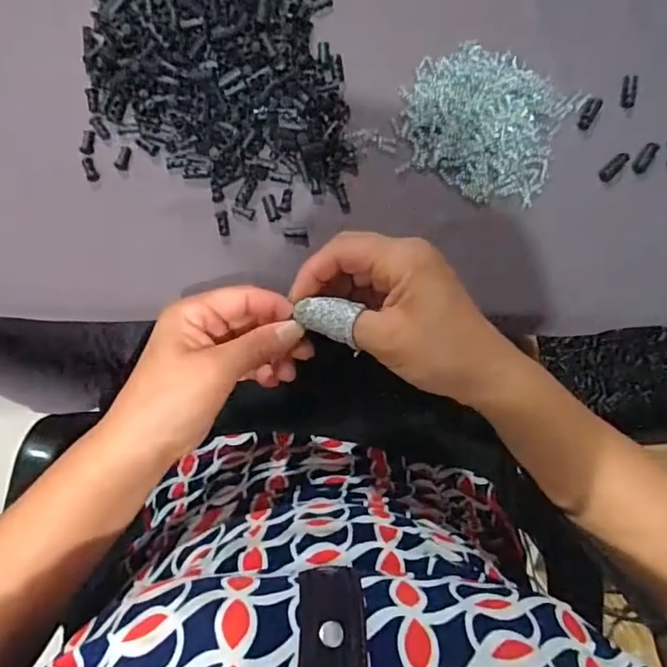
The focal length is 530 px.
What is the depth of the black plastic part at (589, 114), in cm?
40.2
